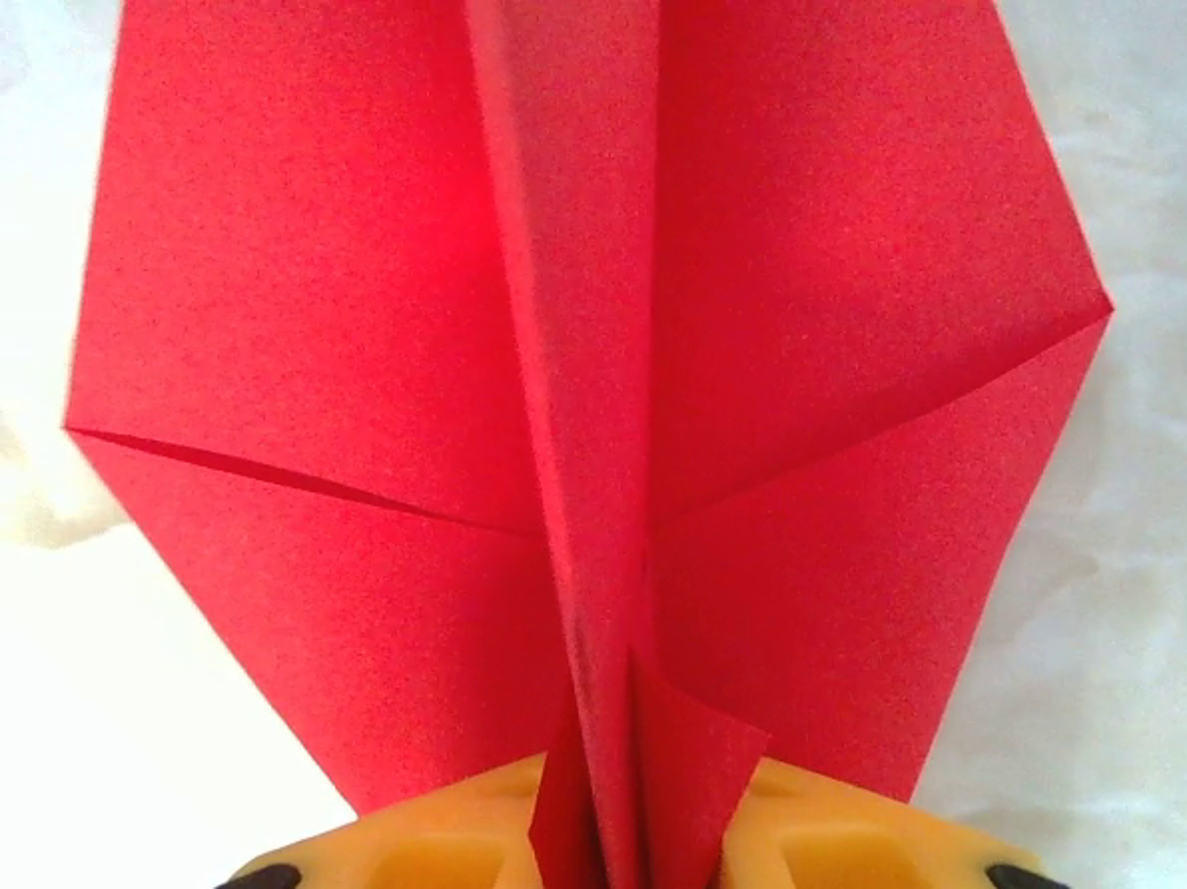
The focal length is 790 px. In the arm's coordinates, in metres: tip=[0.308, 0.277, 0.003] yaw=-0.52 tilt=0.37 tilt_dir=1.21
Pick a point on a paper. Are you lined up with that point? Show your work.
Paper: at (707, 437)
Going straight down, the gripper lands at: (644, 783)
Offset right in the picture ≈ 0.008 m
Offset up in the picture ≈ 0.041 m
Picture right, in the arm's axes = (cos(yaw), sin(yaw)) = (cos(-0.52), sin(-0.52)) = (0.868, -0.497)
Picture up, in the arm's axes = (-sin(yaw), cos(yaw)) = (0.497, 0.868)
Move = offset right · picture right + offset up · picture up = 0.008 · (0.868, -0.497) + 0.041 · (0.497, 0.868) = (0.027, 0.032) m
Target = tip + move = (0.308, 0.277) + (0.027, 0.032) = (0.335, 0.309) m
Distance to move = √(0.027² + 0.032²) = 0.042 m
Lined up (within 0.02 m)? 0.042 ≥ 0.02, so no
